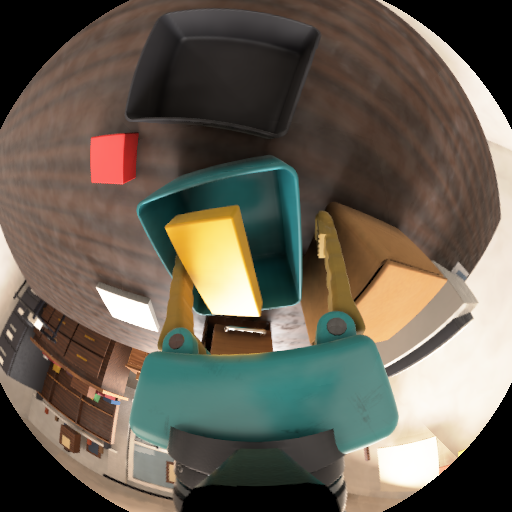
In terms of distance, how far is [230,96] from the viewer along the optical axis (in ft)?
0.393

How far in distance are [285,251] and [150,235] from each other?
17.2 cm

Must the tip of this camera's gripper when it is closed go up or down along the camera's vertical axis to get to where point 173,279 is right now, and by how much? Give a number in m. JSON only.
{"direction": "down", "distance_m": 0.040}

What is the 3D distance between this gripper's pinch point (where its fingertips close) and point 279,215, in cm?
5.2

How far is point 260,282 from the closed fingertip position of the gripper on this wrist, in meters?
0.065

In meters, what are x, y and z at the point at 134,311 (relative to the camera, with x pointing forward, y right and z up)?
(0.314, -0.280, -0.128)

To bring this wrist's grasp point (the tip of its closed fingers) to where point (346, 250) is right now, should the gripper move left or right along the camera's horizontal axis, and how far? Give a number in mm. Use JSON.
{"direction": "right", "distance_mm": 88}

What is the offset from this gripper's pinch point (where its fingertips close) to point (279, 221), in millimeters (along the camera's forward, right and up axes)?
(37, 31, 21)

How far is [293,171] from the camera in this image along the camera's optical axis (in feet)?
0.314

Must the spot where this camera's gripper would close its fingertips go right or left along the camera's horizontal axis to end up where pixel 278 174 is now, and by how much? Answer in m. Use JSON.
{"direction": "right", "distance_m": 0.025}

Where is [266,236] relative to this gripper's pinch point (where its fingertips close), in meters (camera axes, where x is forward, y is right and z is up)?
(0.050, 0.015, 0.004)

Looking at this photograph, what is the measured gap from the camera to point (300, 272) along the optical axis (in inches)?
5.80

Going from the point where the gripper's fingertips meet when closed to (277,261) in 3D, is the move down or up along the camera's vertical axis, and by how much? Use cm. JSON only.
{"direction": "down", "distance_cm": 3.0}

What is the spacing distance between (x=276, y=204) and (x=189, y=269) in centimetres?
12.8

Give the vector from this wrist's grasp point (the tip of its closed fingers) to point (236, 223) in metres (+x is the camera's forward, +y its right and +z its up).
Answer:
(-0.077, -0.010, -0.003)

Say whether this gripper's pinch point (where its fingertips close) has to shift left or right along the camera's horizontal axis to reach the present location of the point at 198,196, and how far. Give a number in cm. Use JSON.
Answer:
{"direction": "left", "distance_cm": 6.7}

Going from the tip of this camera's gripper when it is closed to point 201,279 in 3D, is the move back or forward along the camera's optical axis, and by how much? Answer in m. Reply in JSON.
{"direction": "back", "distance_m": 0.046}

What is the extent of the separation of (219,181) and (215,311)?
13.9cm

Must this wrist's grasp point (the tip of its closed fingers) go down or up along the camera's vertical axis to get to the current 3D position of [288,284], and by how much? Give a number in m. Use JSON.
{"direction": "down", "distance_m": 0.056}

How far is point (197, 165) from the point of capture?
6.61 inches
